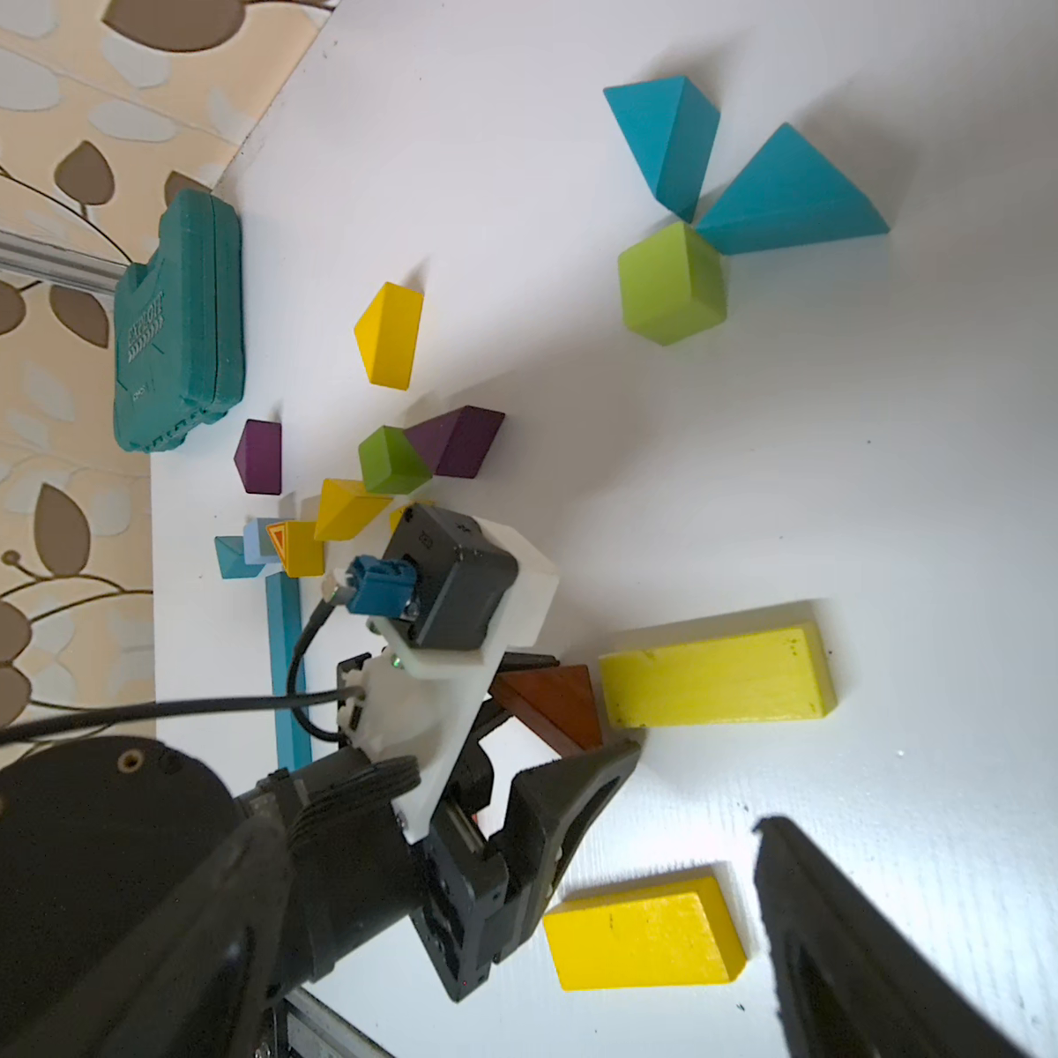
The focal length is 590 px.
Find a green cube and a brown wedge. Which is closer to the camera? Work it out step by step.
Green cube: at (670, 282), depth: about 22.1 cm
Brown wedge: at (552, 701), depth: about 26.1 cm
Depths: 22.1 < 26.1
Answer: green cube
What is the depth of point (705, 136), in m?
0.237
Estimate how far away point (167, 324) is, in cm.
54.8
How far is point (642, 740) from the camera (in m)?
0.259
